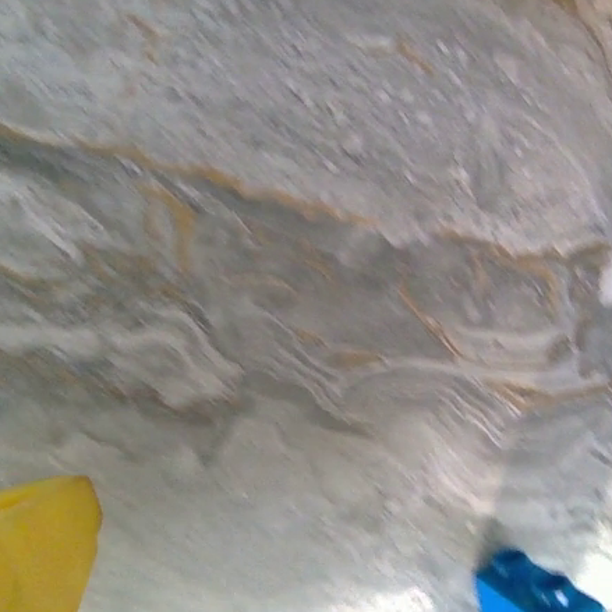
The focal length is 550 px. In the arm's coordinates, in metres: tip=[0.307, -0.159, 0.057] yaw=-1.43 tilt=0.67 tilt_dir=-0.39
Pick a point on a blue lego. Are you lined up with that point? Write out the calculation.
Blue lego: pixel (523, 597)
Spot straight below the gripper: (303, 461)
Error right in the image ≈ 0.051 m
Error up in the image ≈ -0.033 m
Image right, in the arm's axes = (cos(yaw), sin(yaw)) = (cos(-1.43), sin(-1.43)) = (0.140, -0.990)
Image up, in the arm's axes = (-sin(yaw), cos(yaw)) = (0.990, 0.140)
Move = error right × image right + error up × image up = 0.051 × (0.140, -0.990) + (-0.033) × (0.990, 0.140) = (-0.026, -0.055) m
Target = tip + move = (0.307, -0.159) + (-0.026, -0.055) = (0.281, -0.214) m
Distance to move = √((-0.026)² + (-0.055)²) = 0.061 m
Lined up (within 0.02 m)? 0.061 ≥ 0.02, so no
